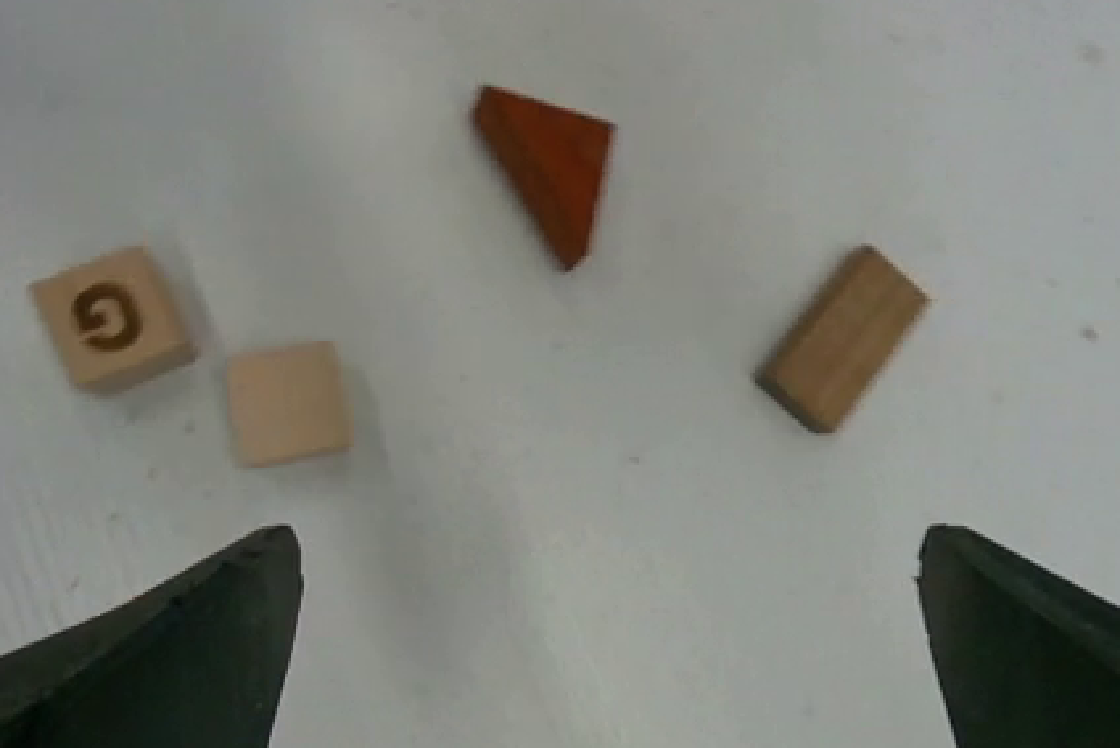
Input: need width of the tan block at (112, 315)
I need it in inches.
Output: About 1.2 in
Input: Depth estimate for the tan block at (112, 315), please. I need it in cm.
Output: About 26.4 cm
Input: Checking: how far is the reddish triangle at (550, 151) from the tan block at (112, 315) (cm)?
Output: About 12.6 cm
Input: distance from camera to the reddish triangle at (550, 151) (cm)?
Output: About 30.2 cm
